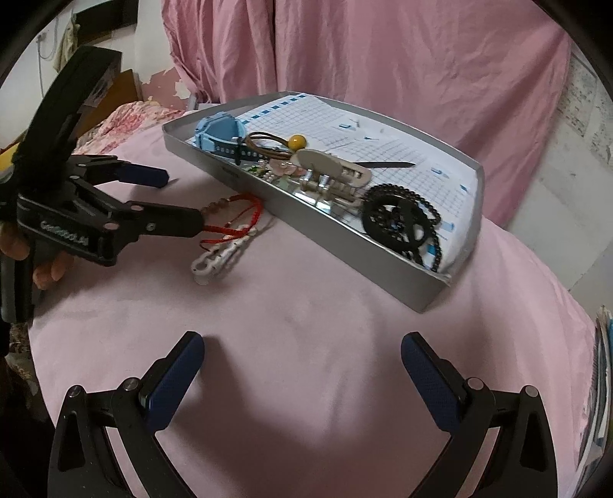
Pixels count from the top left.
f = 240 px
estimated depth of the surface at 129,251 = 14.6 cm
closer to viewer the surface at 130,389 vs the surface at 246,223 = the surface at 130,389
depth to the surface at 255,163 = 21.2 cm
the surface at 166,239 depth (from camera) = 15.4 cm
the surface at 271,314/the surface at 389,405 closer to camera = the surface at 389,405
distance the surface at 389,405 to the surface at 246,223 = 14.8 cm
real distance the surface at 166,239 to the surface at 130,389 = 12.3 cm
